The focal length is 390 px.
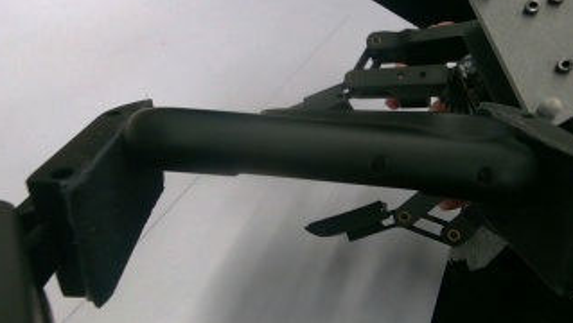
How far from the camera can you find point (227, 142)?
0.275ft

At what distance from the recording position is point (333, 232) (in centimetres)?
18.7

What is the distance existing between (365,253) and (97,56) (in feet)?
0.889

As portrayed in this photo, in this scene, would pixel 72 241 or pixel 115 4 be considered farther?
pixel 115 4

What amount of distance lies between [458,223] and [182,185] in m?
0.189

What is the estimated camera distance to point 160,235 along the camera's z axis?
259mm

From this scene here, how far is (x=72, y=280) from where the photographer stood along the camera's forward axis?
0.078 meters

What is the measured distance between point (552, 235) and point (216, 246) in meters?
0.219

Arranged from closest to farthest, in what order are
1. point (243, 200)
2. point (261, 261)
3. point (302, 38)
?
point (261, 261), point (243, 200), point (302, 38)

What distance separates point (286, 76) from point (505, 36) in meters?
0.261

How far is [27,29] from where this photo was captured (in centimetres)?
31.8

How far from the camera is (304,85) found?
0.383 metres

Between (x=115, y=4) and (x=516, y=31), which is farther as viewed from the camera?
(x=115, y=4)

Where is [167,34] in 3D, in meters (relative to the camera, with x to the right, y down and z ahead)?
(-0.110, -0.118, 0.362)

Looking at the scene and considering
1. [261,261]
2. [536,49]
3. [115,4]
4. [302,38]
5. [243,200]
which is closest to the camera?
[536,49]

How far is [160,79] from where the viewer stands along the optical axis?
1.085ft

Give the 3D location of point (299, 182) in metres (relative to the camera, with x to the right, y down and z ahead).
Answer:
(0.010, 0.017, 0.318)

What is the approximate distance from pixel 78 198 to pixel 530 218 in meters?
0.094

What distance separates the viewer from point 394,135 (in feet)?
0.268

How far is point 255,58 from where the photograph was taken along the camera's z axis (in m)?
0.382

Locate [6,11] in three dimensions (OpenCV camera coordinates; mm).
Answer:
(-232, -124, 321)

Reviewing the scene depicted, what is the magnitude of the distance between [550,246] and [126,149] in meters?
0.093

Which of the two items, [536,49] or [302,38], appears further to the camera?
[302,38]
